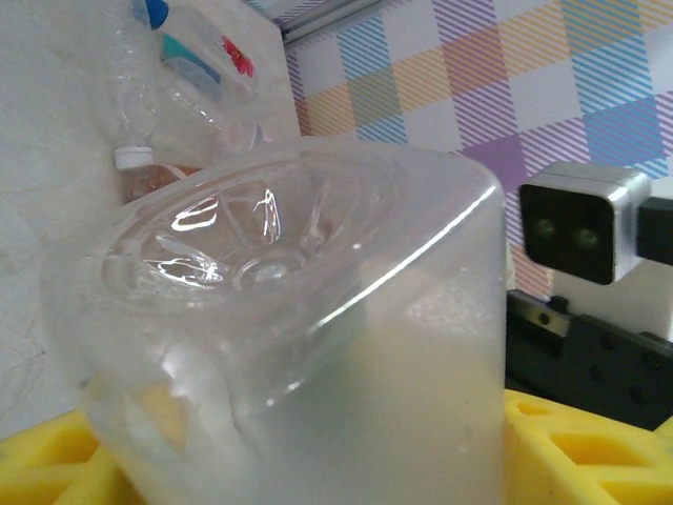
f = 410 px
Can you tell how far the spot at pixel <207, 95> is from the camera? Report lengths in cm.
47.2 cm
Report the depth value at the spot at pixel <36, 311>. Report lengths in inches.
11.6 in
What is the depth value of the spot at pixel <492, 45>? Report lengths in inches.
25.8 in
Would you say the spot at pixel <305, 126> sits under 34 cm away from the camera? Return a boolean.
false
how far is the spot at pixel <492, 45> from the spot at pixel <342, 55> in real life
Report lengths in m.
0.261 m
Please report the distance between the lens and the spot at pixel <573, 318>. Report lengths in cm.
18.1 cm
